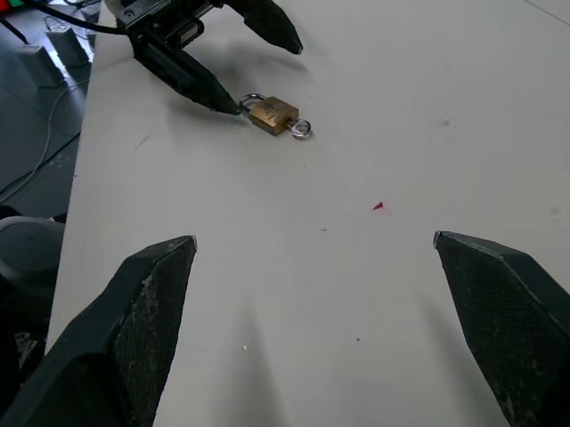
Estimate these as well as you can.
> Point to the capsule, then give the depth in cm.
I don't see any capsule in this image.
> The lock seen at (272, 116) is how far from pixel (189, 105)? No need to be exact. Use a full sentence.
The lock seen at (272, 116) lies at a distance from pixel (189, 105) of about 6 centimeters.
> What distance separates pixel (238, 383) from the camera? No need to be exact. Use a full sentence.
The distance between the lens and pixel (238, 383) is 14 centimeters.
